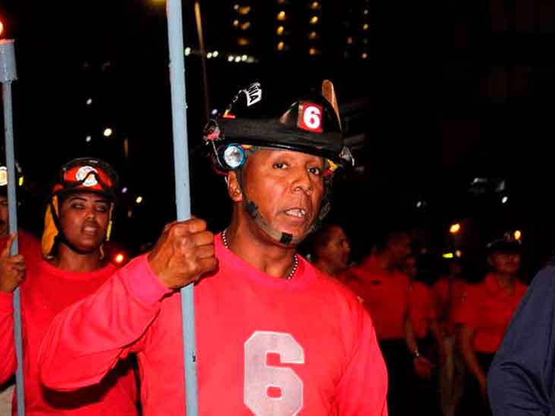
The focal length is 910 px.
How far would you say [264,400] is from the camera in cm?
340

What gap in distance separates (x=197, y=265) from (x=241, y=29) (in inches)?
1659

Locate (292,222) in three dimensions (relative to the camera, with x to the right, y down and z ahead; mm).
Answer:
(61, 60, 3677)

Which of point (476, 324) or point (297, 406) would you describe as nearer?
point (297, 406)

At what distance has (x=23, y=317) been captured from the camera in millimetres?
5258

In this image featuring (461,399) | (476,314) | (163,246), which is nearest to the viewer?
(163,246)

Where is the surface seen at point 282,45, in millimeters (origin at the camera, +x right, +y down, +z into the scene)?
(222, -8014, 44881)

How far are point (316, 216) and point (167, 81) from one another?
29996 millimetres

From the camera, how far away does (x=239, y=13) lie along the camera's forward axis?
4412cm

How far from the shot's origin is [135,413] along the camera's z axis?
206 inches

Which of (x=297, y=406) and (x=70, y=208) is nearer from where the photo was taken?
(x=297, y=406)

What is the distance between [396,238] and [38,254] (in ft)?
17.2

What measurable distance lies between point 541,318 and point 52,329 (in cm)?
191

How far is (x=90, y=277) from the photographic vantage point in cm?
566

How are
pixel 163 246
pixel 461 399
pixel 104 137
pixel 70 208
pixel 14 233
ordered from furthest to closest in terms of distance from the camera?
pixel 104 137
pixel 461 399
pixel 70 208
pixel 14 233
pixel 163 246

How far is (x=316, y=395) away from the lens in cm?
351

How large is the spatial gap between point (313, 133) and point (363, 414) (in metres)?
1.16

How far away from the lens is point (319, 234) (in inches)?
381

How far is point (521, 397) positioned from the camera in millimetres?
3594

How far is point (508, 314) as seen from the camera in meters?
10.1

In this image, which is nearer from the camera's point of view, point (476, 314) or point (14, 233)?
point (14, 233)

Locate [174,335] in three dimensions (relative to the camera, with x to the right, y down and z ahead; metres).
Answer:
(-0.38, 0.48, 3.39)

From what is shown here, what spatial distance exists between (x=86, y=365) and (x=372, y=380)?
48.1 inches
